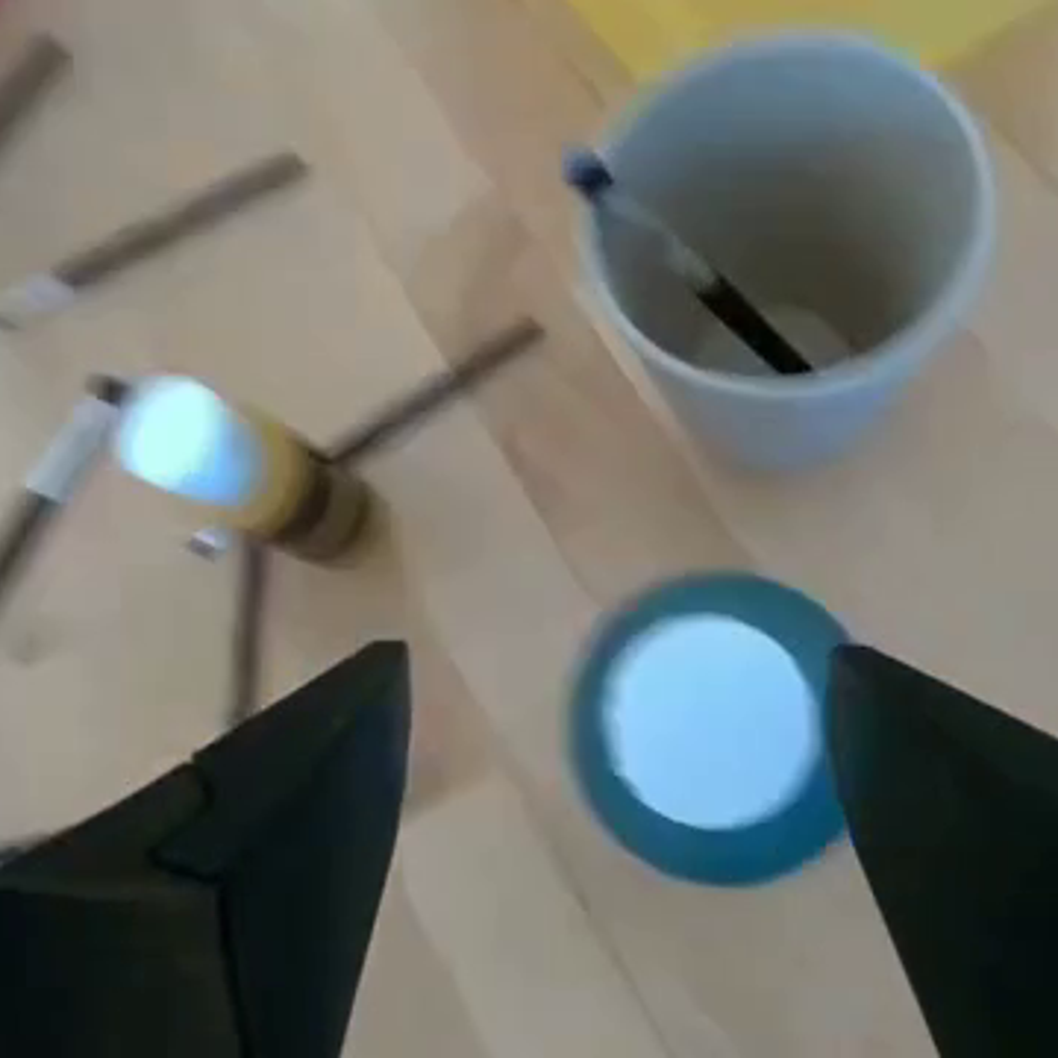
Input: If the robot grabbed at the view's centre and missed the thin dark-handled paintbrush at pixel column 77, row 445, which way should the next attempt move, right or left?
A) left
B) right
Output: A
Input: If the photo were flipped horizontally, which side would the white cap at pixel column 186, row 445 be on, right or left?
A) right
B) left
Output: A
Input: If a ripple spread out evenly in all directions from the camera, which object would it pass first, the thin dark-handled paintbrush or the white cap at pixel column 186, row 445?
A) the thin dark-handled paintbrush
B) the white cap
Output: B
